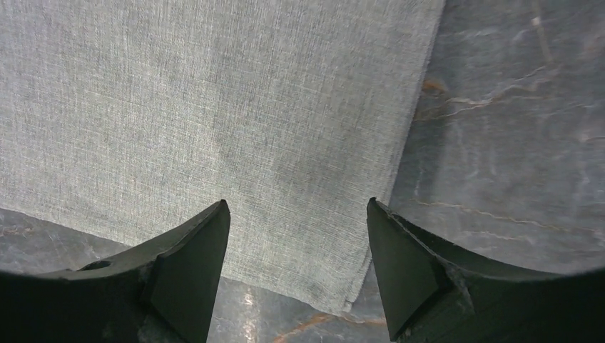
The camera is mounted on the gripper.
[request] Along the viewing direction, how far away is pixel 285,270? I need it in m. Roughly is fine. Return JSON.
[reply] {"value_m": 0.21}
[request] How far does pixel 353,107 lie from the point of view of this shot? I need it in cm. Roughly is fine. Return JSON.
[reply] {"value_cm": 16}
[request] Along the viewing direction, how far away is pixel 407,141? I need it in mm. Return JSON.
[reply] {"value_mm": 164}
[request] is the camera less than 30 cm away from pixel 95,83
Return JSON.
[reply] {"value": true}
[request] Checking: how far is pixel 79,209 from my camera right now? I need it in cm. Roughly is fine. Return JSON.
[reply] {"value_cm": 22}
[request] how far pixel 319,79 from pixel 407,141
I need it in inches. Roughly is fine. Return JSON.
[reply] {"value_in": 2}
